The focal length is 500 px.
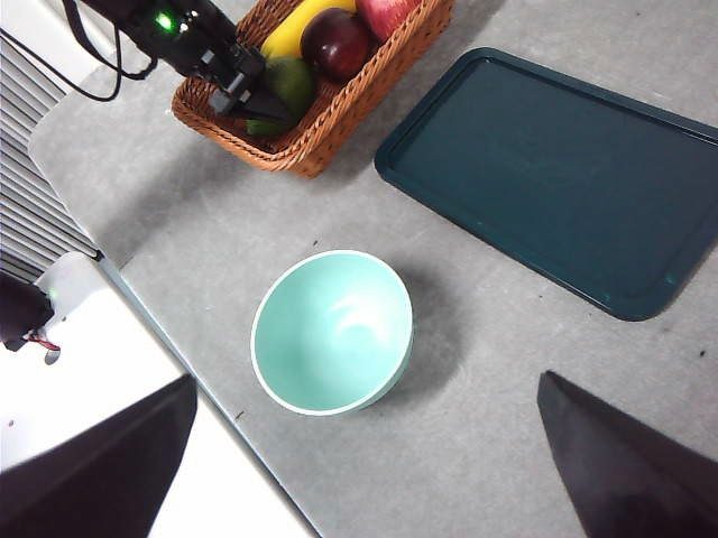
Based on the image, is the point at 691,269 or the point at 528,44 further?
the point at 528,44

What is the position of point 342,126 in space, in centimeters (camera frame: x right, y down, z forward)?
(-2.3, -12.8, 45.7)

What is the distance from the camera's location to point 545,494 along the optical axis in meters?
0.312

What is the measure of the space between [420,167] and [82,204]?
40.0 cm

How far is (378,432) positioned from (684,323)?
21.6cm

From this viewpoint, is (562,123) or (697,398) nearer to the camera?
(697,398)

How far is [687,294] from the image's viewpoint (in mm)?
334

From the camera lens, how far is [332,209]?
0.464 meters

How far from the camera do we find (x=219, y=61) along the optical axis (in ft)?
1.367

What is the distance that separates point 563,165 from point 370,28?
213 millimetres

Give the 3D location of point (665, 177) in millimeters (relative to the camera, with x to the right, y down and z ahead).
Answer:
(216, -65, 369)

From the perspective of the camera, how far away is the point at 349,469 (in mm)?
358

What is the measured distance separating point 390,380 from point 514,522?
113mm

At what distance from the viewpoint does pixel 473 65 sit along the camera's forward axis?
0.478m

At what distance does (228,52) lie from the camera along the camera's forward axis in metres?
0.421

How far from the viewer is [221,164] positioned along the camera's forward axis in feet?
1.764

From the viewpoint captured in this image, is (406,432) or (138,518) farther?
(406,432)

